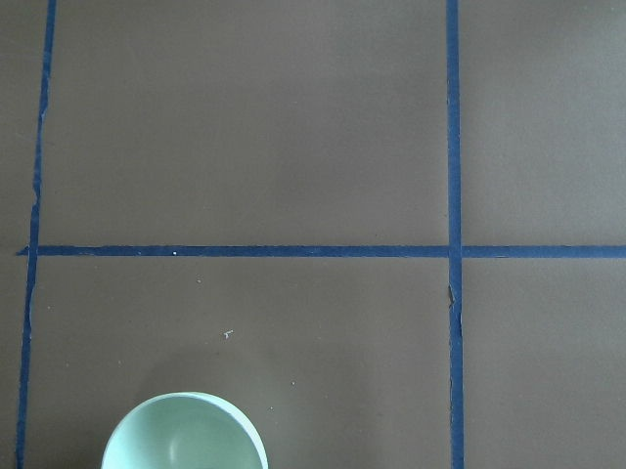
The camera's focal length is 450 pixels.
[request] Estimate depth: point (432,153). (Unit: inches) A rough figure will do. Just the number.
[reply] 15
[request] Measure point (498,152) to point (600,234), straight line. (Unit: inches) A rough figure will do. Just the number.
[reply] 4
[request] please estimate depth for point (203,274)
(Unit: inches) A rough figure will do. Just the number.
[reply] 16
